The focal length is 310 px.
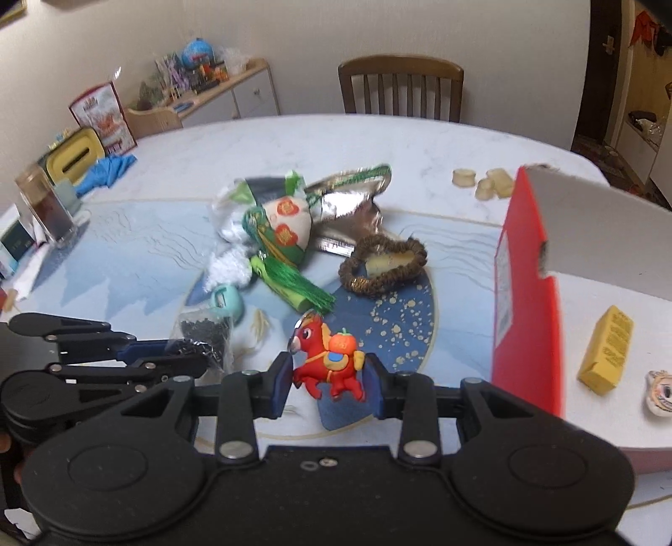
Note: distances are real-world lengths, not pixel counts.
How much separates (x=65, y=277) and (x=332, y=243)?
440mm

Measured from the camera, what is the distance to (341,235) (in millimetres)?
307

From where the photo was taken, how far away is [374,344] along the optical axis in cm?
24.6

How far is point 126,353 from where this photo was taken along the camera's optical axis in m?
0.173

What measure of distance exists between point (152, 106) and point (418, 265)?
3.428 feet

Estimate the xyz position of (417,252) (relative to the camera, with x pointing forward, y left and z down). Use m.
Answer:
(0.263, -0.075, -0.030)

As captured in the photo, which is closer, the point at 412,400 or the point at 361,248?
the point at 412,400

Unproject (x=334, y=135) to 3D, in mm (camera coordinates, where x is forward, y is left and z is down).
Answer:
(498, -8, -263)

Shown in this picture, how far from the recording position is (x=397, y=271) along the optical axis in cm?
26.3

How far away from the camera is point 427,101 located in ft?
3.218

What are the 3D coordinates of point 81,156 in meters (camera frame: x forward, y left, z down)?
(0.566, 0.649, -0.340)

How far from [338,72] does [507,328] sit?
42.68 inches

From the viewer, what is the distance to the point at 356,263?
0.287 meters

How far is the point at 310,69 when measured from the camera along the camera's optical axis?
3.400 feet

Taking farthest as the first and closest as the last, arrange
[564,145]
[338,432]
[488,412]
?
[564,145], [338,432], [488,412]

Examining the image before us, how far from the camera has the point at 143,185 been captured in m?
0.514

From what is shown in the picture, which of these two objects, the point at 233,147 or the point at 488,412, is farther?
the point at 233,147

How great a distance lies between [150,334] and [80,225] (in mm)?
409

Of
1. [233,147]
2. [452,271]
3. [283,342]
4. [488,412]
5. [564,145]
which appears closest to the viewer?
[488,412]

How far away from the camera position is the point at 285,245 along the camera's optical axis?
28.7cm

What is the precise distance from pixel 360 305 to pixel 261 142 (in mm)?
408

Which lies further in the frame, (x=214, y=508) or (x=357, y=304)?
(x=357, y=304)

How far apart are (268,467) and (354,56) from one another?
4.218 feet
